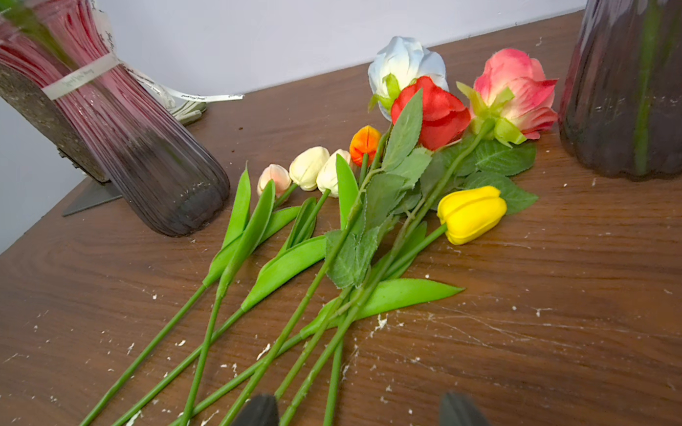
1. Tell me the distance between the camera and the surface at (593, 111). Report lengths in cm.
It's roughly 22 cm from the lens.
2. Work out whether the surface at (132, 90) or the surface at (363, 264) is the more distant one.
That would be the surface at (132, 90).
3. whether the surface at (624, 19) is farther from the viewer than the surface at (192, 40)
nope
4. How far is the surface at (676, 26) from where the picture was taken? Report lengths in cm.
Maybe 17 cm.
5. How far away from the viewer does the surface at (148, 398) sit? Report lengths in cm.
Around 25 cm.
